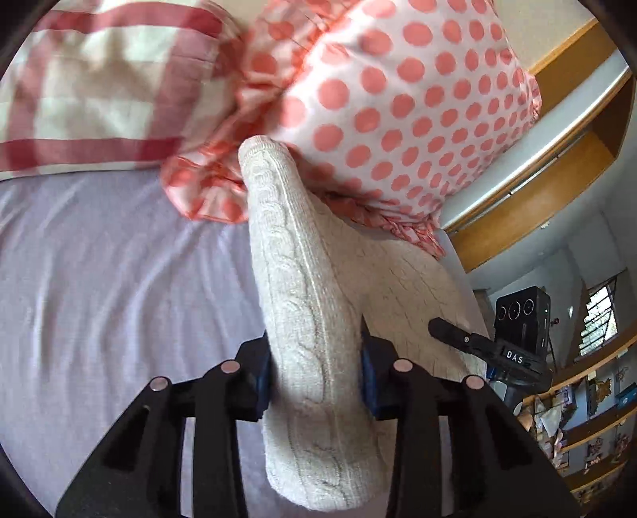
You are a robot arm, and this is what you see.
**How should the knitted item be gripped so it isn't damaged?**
Gently, without snagging or stretching the knit

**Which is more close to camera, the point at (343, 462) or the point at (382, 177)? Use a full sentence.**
From the camera's viewpoint, the closer of the point at (343, 462) and the point at (382, 177) is the point at (343, 462).

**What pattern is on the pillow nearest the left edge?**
Red and white checks

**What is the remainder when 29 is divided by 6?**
5

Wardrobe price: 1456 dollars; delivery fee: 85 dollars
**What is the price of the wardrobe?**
1456 dollars

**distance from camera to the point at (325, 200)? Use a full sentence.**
The range from the camera to the point at (325, 200) is 30.0 cm.

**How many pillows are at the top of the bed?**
Two

